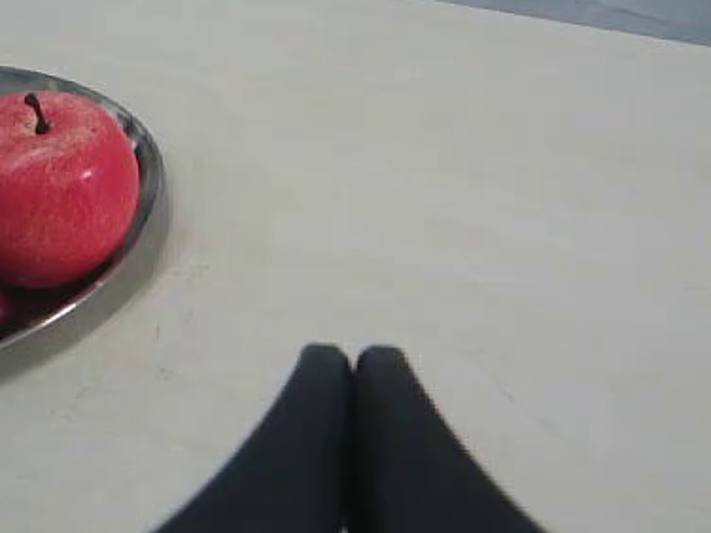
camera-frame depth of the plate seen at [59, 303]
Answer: 0.385 metres
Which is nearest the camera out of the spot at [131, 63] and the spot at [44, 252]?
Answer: The spot at [44, 252]
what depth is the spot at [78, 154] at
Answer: 0.372 metres
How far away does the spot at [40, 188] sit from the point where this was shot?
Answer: 0.361 metres
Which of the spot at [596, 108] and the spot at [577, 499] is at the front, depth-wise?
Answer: The spot at [577, 499]
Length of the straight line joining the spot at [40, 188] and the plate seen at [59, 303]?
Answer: 0.052 metres
